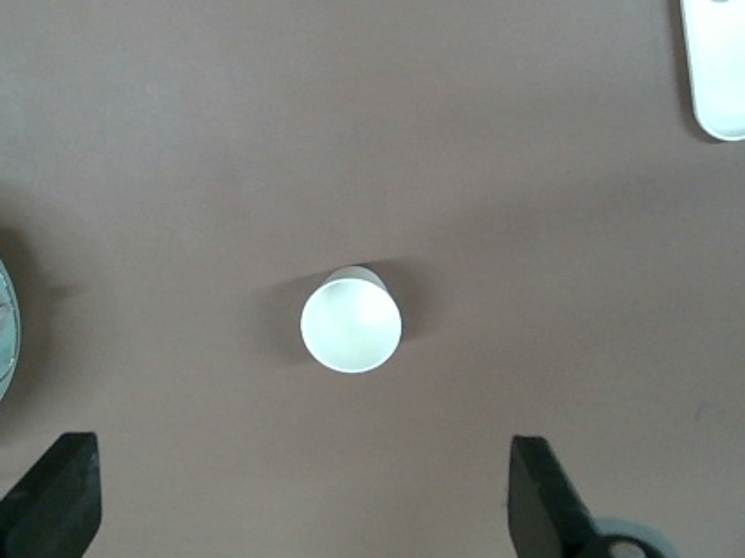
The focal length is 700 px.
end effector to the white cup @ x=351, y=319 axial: 39.0 cm
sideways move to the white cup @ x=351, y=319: right 1.3 cm
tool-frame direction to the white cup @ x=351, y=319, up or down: down
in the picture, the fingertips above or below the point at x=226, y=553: above
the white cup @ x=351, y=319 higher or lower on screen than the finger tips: higher
